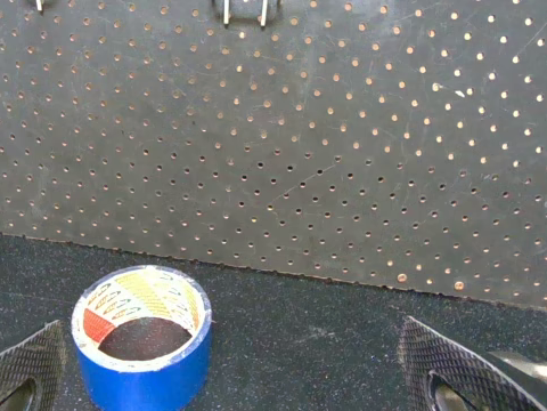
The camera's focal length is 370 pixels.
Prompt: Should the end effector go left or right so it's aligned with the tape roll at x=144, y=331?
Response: left

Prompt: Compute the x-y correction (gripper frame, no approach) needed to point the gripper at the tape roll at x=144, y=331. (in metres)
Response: left: 0.073, down: 0.151

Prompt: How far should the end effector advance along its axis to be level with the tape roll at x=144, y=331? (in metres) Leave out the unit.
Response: 0.139

